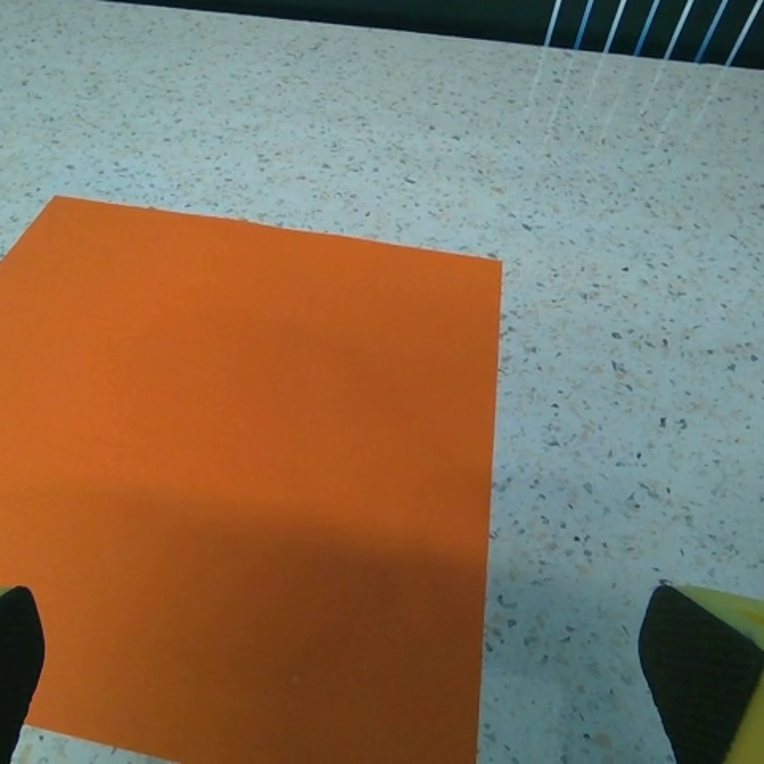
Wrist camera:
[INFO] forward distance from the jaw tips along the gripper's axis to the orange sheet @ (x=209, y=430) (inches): 4.2
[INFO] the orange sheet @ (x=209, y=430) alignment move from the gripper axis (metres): 0.041 to the left and 0.029 down
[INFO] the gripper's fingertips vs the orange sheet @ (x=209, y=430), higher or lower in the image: lower
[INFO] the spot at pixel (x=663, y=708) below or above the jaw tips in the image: below
